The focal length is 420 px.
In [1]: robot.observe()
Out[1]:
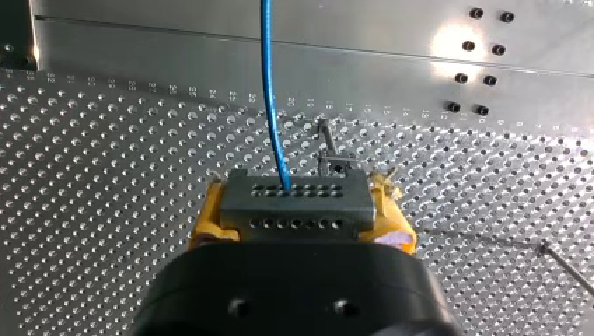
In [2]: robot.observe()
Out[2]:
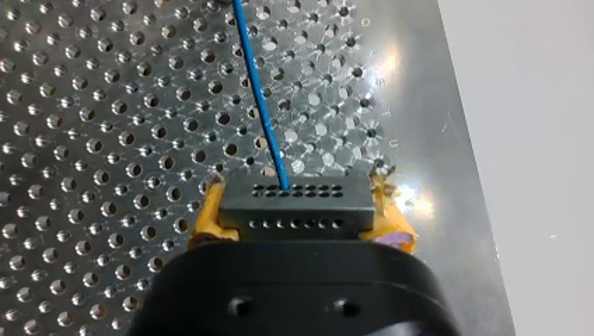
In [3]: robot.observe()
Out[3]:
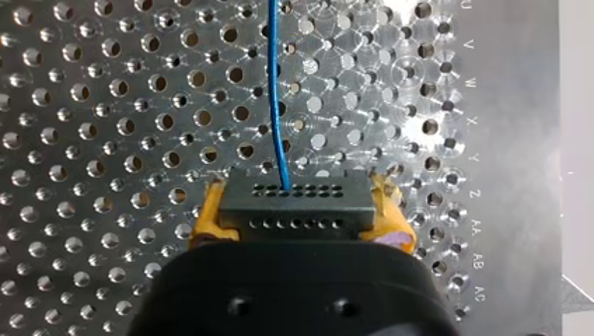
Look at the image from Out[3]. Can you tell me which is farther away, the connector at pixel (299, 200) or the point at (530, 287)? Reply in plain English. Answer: The point at (530, 287) is farther.
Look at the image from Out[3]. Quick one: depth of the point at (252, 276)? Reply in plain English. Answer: I'd say 78 mm.
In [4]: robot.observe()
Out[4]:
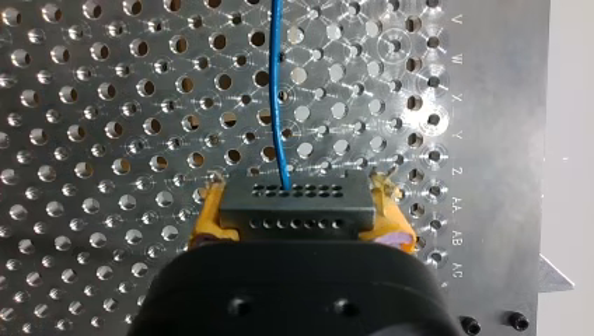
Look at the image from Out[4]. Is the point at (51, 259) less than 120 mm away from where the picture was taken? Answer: no
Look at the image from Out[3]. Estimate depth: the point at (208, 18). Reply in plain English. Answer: It's roughly 216 mm from the lens.
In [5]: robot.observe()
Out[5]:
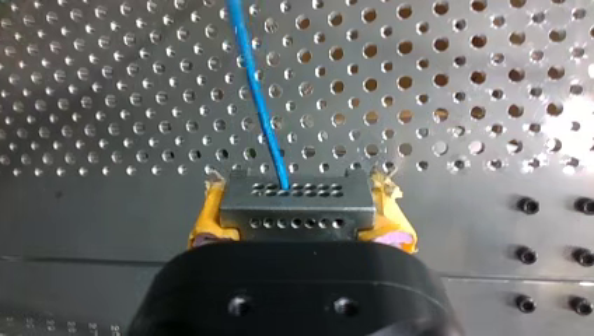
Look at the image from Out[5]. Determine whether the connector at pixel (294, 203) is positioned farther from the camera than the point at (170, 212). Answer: no
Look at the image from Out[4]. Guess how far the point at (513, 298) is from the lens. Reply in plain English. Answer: It's 256 mm away.
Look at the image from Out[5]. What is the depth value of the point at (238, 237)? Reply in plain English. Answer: It's about 121 mm away.
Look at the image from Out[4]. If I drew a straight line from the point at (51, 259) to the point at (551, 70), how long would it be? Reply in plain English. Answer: That's roughly 299 mm.
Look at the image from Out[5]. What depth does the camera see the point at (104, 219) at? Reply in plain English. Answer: Maybe 313 mm.
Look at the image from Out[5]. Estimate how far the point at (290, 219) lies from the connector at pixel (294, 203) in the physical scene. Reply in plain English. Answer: Around 4 mm.
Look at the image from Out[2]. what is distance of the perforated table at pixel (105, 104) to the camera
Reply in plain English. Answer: It's about 263 mm away.
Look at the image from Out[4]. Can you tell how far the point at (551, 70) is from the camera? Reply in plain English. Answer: Roughly 233 mm.
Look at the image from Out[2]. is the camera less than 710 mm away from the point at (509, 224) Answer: yes
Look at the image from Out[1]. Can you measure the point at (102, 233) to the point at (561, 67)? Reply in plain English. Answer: They're about 521 mm apart.
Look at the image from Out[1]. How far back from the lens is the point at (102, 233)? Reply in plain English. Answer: Close to 484 mm.
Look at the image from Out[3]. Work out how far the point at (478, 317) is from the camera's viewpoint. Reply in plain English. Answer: Roughly 250 mm from the viewpoint.
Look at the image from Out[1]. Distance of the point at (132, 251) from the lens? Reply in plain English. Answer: It's roughly 494 mm from the lens.
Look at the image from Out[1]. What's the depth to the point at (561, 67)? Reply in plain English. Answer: It's roughly 422 mm from the lens.
